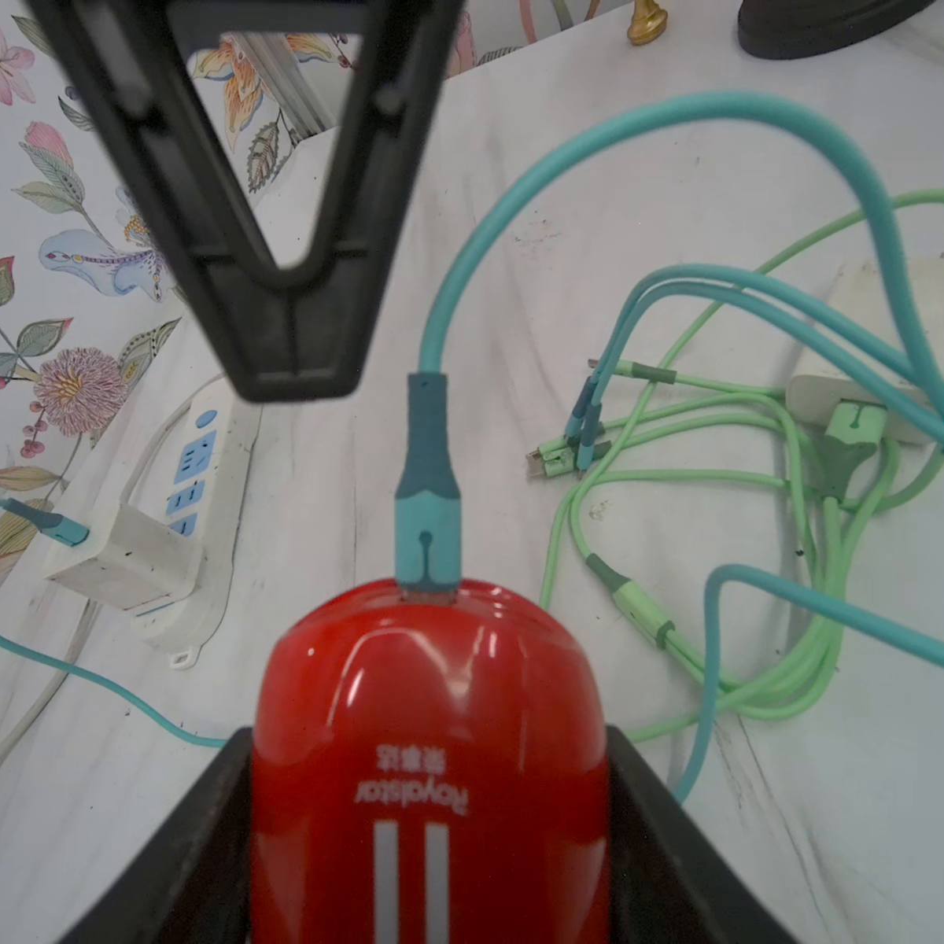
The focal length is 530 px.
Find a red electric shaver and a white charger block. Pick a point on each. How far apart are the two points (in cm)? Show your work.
Red electric shaver: at (431, 735), depth ≈ 6.5 cm
White charger block: at (126, 548), depth ≈ 26.9 cm
Difference across the image ≈ 15.6 cm
Depth difference = 26.9 − 6.5 = 20.4 cm
Total distance = √(difference across the image² + depth difference²) = √(15.6² + 20.4²) = 25.7 cm
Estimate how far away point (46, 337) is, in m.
0.539
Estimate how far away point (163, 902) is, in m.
0.060
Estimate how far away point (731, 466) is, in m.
0.214
